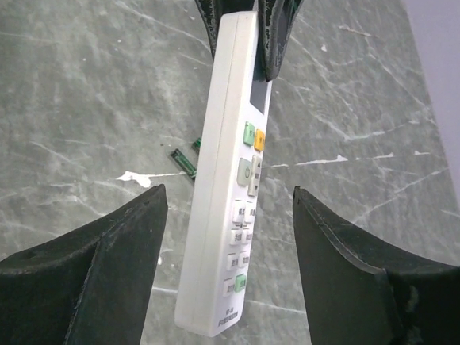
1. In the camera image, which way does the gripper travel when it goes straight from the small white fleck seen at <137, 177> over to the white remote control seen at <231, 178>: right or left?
right
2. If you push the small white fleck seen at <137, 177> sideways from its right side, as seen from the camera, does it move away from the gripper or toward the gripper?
away from the gripper
